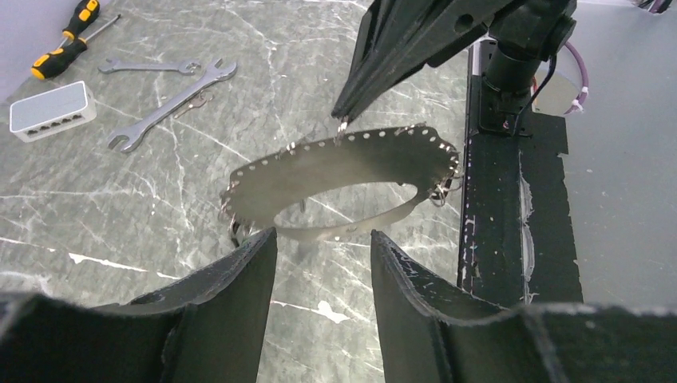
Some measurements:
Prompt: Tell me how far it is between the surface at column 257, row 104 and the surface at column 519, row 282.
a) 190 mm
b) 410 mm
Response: b

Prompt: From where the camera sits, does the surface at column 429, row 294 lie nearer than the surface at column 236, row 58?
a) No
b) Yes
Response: b

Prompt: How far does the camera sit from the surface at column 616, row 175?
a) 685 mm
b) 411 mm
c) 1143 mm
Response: b

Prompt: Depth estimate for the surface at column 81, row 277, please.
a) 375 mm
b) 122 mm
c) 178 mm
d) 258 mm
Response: a

